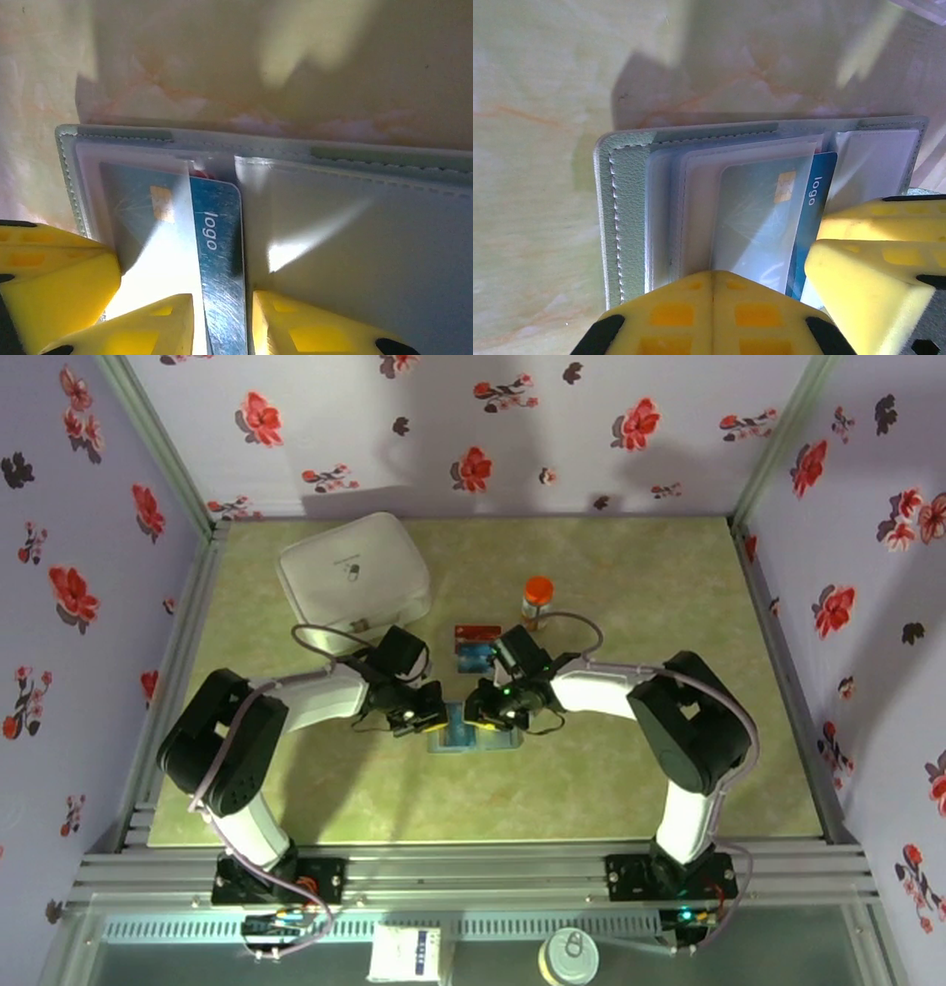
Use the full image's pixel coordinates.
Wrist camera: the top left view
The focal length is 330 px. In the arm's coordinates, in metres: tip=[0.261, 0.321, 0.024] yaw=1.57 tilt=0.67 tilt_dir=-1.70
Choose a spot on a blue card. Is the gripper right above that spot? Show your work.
Blue card: at (219, 254)
Going straight down, the gripper lands at: (232, 298)
Offset right in the picture: about -0.004 m
Offset up in the picture: about 0.014 m
Picture right, in the arm's axes = (cos(yaw), sin(yaw)) = (cos(1.57), sin(1.57)) = (0.001, 1.000)
Picture up, in the arm's axes = (-sin(yaw), cos(yaw)) = (-1.000, 0.001)
Move = offset right * picture right + offset up * picture up = -0.004 * (0.001, 1.000) + 0.014 * (-1.000, 0.001) = (-0.014, -0.004) m
Target = tip + move = (0.261, 0.321) + (-0.014, -0.004) = (0.247, 0.317) m
Distance to move = sqrt((-0.014)^2 + (-0.004)^2) = 0.015 m
Lined up (within 0.02 m)? 0.015 < 0.02, so yes
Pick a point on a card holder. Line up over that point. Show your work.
Card holder: at (367, 246)
Going straight down, the gripper lands at: (232, 298)
Offset right in the picture: about 0.033 m
Offset up in the picture: about 0.027 m
Picture right, in the arm's axes = (cos(yaw), sin(yaw)) = (cos(1.57), sin(1.57)) = (0.001, 1.000)
Picture up, in the arm's axes = (-sin(yaw), cos(yaw)) = (-1.000, 0.001)
Move = offset right * picture right + offset up * picture up = 0.033 * (0.001, 1.000) + 0.027 * (-1.000, 0.001) = (-0.027, 0.033) m
Target = tip + move = (0.261, 0.321) + (-0.027, 0.033) = (0.234, 0.354) m
Distance to move = sqrt((-0.027)^2 + 0.033^2) = 0.043 m
Lined up already (within 0.02 m)? 0.043 >= 0.02, so no
